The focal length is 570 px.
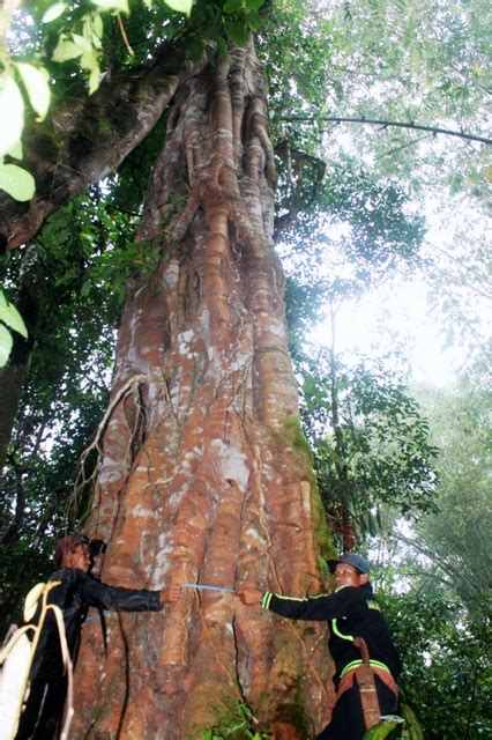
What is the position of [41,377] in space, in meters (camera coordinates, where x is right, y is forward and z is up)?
(-2.94, 8.13, -0.11)

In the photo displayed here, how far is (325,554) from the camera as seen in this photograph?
126 inches

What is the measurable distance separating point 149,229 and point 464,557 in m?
15.1

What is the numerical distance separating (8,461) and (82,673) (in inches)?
257

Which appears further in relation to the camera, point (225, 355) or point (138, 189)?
point (138, 189)

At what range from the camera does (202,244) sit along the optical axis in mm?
4699

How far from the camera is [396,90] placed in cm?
1312

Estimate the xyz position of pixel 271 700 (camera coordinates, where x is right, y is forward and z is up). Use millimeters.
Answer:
(119, 2586, -1506)

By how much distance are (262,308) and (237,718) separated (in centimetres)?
264

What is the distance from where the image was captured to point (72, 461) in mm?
7809

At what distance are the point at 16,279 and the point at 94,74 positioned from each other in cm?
633

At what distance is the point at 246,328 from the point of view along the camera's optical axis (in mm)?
3951

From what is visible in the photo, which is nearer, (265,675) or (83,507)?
(265,675)

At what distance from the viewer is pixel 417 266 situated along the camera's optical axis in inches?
369

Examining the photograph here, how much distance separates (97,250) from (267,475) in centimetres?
588

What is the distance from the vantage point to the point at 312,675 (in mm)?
2734

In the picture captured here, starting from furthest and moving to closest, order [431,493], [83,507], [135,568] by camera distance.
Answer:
[431,493]
[83,507]
[135,568]

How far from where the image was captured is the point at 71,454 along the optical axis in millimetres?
7793

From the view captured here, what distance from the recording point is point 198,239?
15.7 feet

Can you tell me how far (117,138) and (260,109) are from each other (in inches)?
122

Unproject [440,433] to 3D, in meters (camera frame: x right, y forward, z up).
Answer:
(6.53, 19.00, -2.11)

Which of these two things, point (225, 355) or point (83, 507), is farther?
point (83, 507)

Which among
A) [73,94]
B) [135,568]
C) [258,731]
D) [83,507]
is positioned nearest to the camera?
[258,731]
